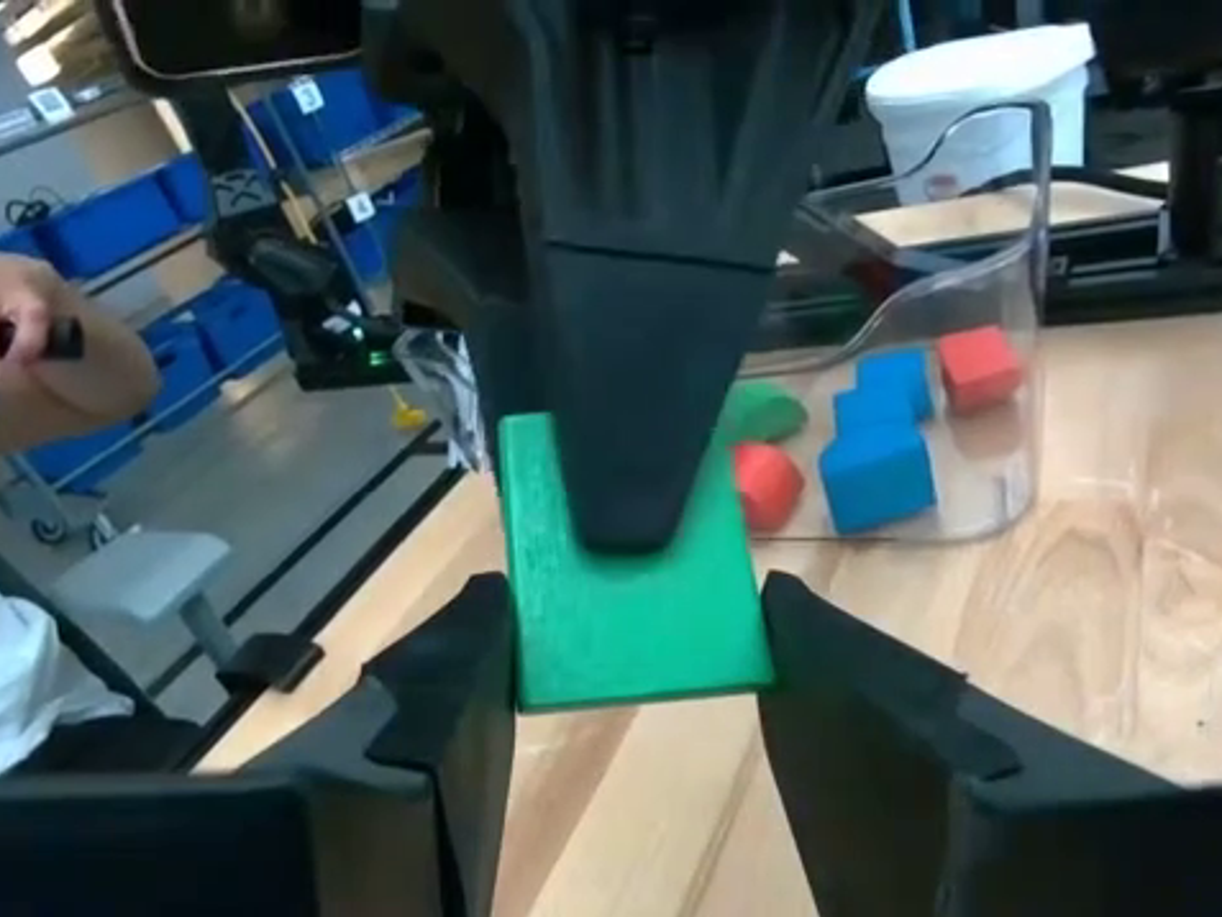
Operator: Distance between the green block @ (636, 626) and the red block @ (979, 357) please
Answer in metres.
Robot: 0.293 metres
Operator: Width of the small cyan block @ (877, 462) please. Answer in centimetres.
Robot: 3.8 centimetres
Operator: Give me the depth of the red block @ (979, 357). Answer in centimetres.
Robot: 33.5 centimetres
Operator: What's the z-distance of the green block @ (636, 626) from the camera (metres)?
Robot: 0.096 metres
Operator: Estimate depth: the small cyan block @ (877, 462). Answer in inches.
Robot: 11.8 inches
